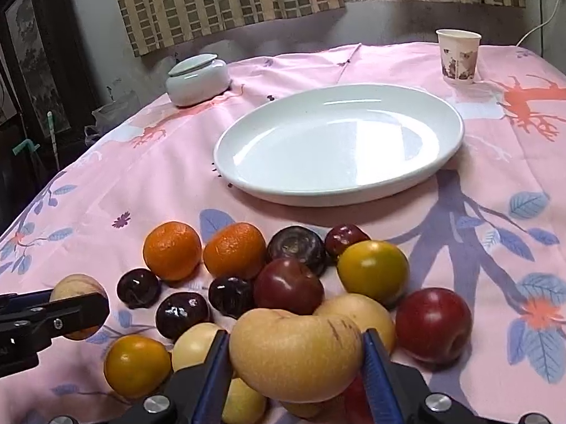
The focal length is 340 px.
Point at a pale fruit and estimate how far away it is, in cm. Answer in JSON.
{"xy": [295, 359], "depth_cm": 9.7}
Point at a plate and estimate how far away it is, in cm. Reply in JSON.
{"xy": [341, 143], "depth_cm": 35.3}
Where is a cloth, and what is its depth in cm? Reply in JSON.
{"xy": [533, 211], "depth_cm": 22.3}
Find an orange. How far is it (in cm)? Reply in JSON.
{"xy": [171, 248], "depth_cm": 23.9}
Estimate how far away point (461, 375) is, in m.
0.16
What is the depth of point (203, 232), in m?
0.30
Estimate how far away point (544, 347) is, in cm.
14.8
